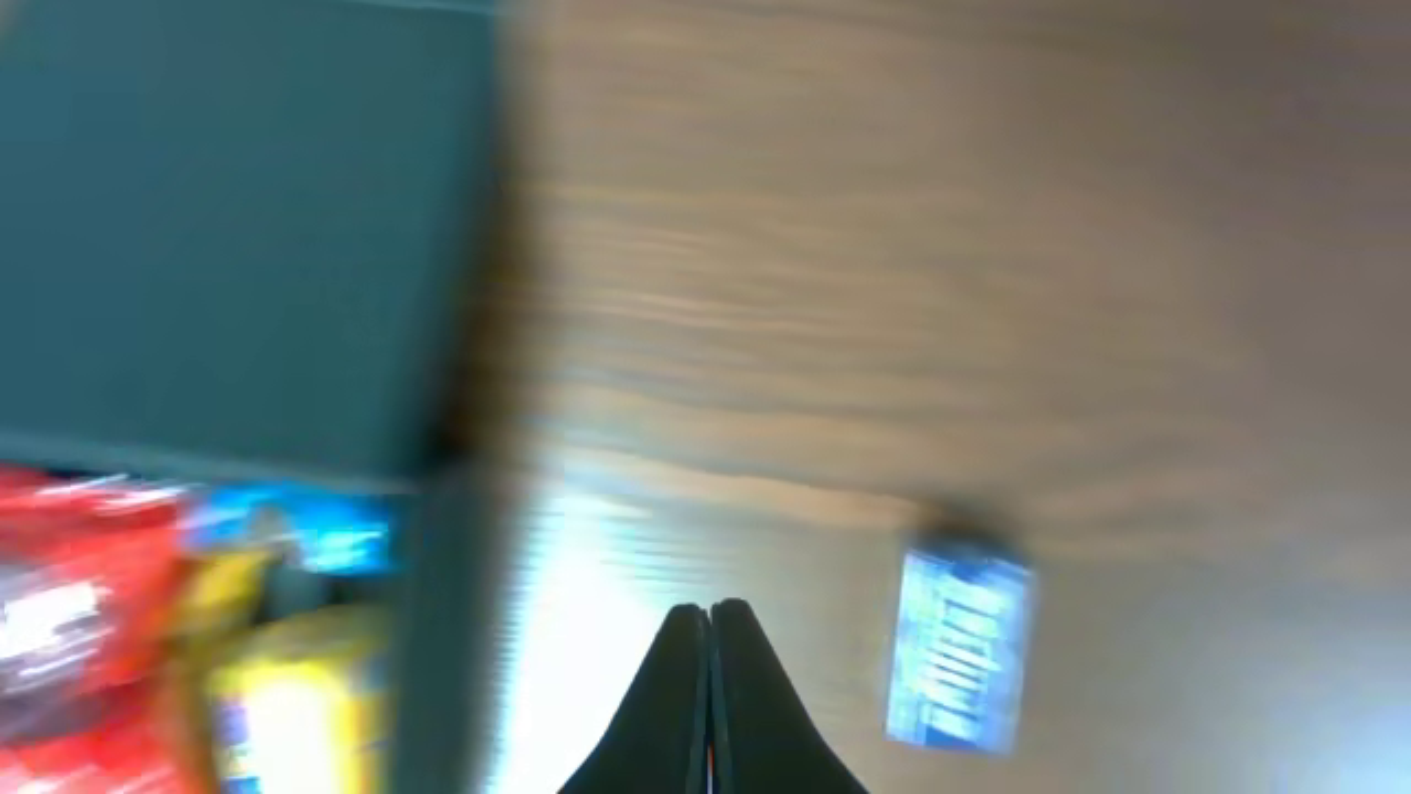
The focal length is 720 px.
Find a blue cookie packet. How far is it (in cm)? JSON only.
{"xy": [966, 583], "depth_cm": 26.8}
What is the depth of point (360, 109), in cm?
24.7
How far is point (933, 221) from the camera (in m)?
0.267
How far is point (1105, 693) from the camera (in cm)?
28.8
